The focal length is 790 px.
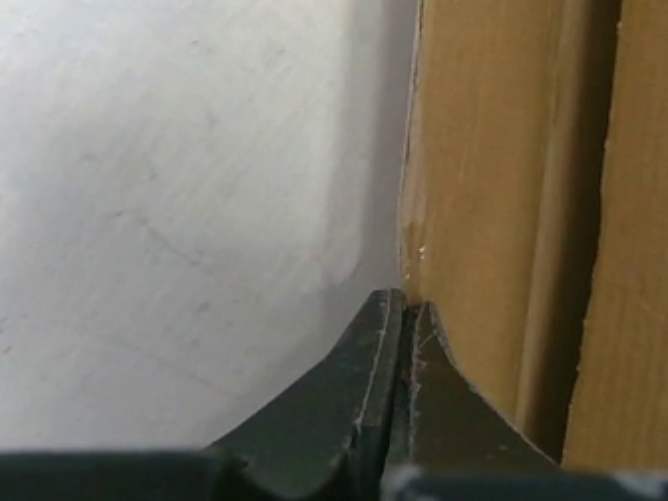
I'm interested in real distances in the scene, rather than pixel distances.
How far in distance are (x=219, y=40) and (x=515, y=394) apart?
0.322ft

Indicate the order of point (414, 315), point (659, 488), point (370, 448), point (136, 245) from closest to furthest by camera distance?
point (659, 488), point (370, 448), point (414, 315), point (136, 245)

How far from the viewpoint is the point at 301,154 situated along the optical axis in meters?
0.16

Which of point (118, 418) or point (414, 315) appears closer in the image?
point (414, 315)

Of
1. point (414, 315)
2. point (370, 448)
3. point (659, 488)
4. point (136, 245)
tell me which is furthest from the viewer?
point (136, 245)

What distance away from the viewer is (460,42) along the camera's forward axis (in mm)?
152

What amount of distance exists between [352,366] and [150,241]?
0.06m

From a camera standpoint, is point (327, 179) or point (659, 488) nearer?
point (659, 488)

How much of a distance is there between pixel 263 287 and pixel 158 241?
0.89 inches

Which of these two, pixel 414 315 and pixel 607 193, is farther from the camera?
pixel 607 193

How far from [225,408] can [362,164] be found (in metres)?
0.06

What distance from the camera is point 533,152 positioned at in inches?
6.61

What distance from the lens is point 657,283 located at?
143mm

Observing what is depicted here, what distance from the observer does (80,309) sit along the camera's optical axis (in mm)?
152

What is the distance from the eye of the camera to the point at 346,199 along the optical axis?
16.7 centimetres

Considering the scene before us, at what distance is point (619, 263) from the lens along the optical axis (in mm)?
151

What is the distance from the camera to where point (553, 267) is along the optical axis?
0.567 ft

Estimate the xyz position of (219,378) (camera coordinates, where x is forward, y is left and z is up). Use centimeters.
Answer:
(16.1, 2.2, -2.6)

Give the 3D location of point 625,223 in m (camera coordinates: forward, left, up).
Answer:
(0.151, -0.058, 0.005)

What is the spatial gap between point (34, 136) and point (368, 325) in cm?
7.1

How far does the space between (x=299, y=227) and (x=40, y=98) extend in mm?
54

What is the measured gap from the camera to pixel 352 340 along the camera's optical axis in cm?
12.0

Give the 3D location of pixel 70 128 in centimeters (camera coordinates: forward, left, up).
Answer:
(15.0, 4.8, 2.3)
